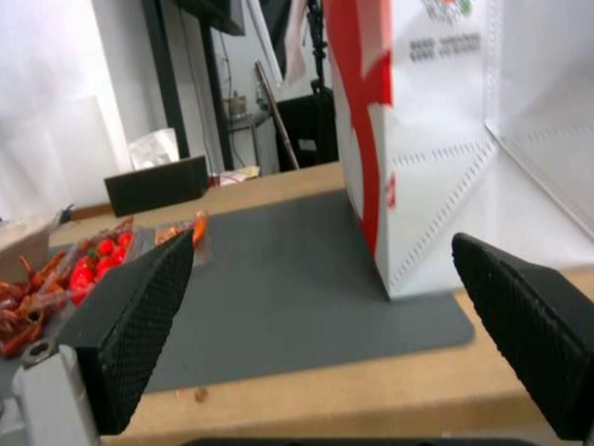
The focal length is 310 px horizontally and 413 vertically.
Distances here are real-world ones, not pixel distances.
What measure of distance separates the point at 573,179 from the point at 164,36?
3.239 ft

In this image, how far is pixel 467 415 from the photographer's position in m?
0.197

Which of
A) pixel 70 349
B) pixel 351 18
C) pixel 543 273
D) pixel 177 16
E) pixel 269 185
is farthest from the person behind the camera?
pixel 177 16

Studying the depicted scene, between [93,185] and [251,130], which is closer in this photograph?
[93,185]

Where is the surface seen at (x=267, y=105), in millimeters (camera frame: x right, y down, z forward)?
(-259, -771, 2710)

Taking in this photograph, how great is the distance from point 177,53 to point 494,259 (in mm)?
1216

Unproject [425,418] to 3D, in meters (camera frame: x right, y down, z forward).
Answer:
(0.083, 0.095, 0.199)

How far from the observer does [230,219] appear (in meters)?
0.593

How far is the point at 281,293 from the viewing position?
33.9cm

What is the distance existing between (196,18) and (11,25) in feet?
2.063

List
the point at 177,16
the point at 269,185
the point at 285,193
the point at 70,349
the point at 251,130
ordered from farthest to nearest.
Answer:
the point at 251,130 > the point at 177,16 > the point at 269,185 > the point at 285,193 > the point at 70,349

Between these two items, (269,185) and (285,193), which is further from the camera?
(269,185)

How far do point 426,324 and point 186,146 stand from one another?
36.20 inches

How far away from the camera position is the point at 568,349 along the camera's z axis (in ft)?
0.230

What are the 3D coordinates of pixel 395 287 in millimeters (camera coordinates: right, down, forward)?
(90, 45, 283)

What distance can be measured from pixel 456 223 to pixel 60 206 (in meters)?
1.040

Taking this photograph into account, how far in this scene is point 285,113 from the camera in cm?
274.2

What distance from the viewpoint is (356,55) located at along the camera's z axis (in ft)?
0.939

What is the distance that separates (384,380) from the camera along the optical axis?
0.715 feet

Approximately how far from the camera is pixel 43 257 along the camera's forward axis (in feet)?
1.636

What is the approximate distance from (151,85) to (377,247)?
36.63 inches

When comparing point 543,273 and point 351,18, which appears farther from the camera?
point 351,18

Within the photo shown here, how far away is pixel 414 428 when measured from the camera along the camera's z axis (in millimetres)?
202
